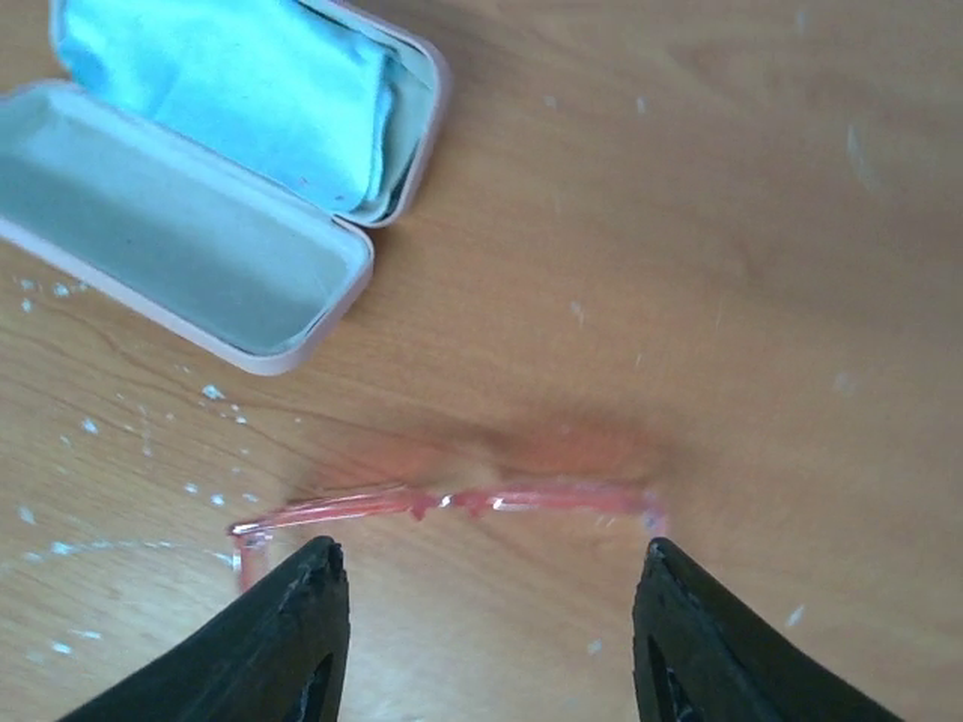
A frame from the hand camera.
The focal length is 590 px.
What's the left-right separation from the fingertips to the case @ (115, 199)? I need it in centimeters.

left: 15.1

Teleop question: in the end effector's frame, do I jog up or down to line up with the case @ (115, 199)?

up

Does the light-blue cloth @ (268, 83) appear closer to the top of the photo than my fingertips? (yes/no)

Yes.

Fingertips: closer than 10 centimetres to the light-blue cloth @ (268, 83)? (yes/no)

No.

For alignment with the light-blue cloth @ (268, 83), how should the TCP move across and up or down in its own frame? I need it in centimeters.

left: 8.4, up: 6.3

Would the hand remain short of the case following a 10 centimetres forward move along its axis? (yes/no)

Yes.

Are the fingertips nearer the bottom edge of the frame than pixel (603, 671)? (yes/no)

No.

